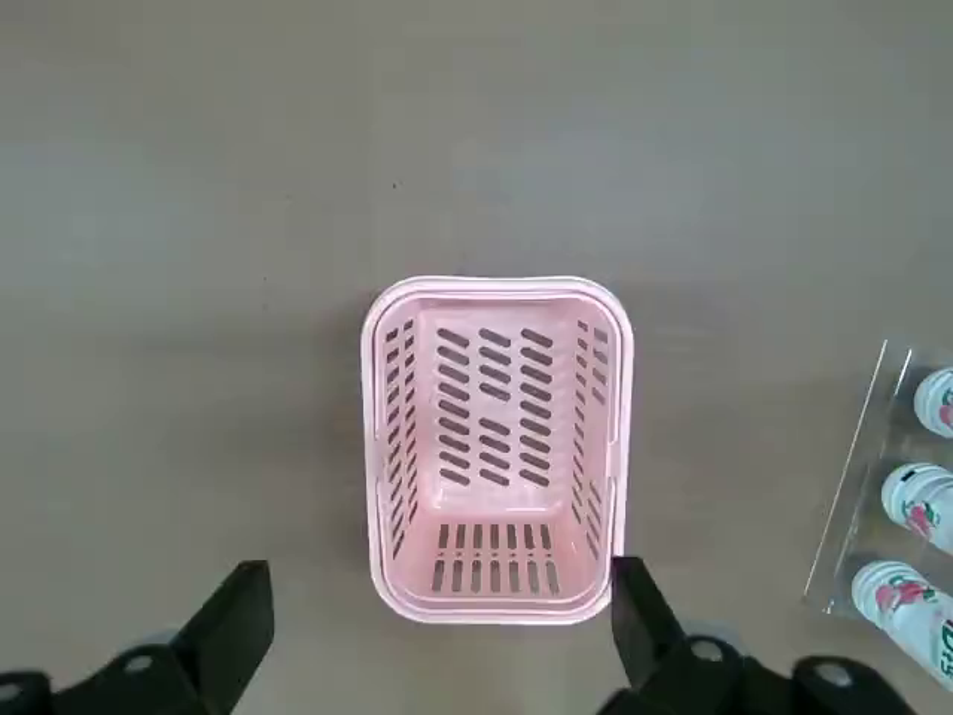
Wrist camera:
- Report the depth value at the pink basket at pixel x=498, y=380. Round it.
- About 0.58 m from the camera.
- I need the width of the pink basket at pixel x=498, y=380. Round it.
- 0.20 m
